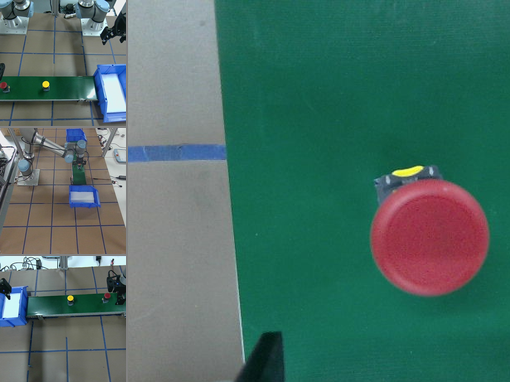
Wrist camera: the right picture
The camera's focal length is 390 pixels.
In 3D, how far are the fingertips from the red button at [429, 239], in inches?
Something like 1.7 in.
